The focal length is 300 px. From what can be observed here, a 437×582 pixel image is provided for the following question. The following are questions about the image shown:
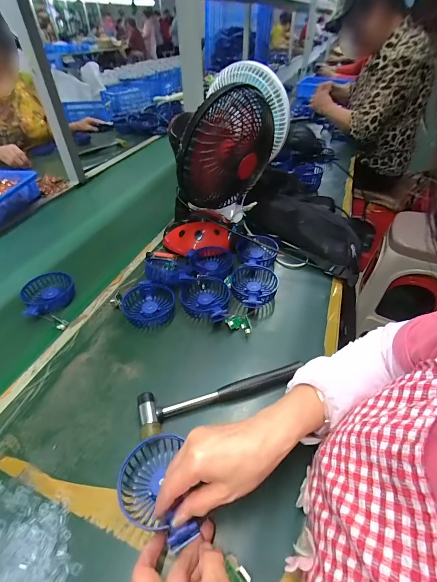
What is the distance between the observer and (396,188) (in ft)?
3.90

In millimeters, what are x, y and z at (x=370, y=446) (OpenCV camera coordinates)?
(125, 127, 242)

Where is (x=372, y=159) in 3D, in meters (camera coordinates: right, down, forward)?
(0.570, -0.487, 1.096)

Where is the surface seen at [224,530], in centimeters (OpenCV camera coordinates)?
(0.6, 25.7, 31.6)

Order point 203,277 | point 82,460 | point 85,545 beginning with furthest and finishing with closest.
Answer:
point 203,277 > point 82,460 > point 85,545

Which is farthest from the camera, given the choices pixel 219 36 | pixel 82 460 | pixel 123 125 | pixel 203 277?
pixel 219 36

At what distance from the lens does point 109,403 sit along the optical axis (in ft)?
1.37

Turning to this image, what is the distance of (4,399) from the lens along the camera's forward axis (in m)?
0.41

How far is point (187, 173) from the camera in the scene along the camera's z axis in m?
0.50

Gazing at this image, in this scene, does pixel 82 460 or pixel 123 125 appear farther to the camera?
pixel 123 125

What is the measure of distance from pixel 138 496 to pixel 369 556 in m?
0.23

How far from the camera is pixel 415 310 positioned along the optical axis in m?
1.75

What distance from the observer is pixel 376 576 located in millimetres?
189

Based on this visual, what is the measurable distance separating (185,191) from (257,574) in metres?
0.54

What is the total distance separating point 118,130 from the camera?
1301 mm

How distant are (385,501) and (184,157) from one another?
19.09 inches

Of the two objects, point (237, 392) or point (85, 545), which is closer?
point (85, 545)

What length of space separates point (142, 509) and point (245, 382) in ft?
0.61

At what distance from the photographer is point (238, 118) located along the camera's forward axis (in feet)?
1.50

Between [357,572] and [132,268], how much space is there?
0.57 meters

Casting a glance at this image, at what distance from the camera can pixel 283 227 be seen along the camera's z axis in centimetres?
68.2

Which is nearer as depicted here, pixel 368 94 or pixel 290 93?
pixel 368 94

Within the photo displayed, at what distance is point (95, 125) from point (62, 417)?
1348 mm
